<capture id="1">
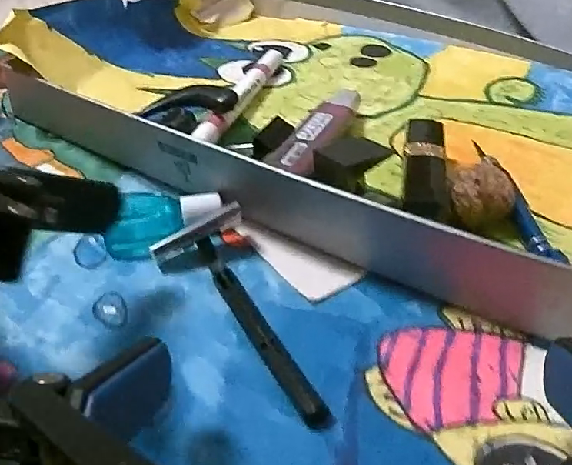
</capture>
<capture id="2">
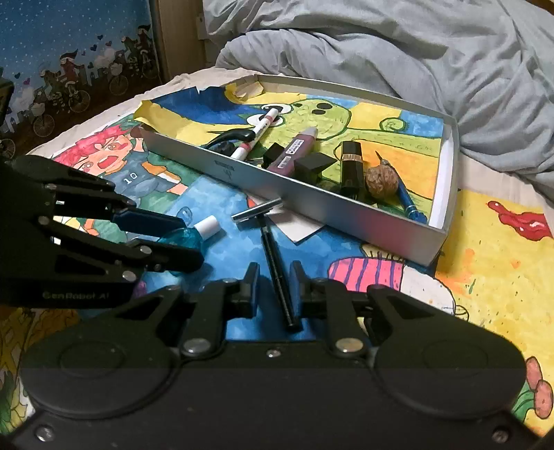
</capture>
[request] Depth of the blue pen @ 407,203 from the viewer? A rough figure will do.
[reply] approximately 8 inches
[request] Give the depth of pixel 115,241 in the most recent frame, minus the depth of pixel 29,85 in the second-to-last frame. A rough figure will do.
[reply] -4 inches
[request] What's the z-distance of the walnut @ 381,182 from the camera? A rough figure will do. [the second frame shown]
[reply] approximately 8 inches
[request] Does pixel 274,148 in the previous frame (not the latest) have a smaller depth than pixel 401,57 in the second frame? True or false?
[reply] true
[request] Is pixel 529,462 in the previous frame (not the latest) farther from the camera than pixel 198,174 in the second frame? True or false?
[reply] false
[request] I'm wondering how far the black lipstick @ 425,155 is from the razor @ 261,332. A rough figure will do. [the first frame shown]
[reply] approximately 5 inches
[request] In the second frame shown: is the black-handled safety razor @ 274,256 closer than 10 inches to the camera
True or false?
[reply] true
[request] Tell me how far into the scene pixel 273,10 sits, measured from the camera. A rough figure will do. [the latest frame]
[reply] approximately 19 inches
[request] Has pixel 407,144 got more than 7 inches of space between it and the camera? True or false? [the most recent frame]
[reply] true
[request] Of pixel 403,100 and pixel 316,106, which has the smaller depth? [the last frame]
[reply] pixel 403,100
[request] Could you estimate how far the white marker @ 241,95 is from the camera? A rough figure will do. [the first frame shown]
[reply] approximately 13 inches
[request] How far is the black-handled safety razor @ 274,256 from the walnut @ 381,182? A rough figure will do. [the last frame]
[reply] approximately 4 inches
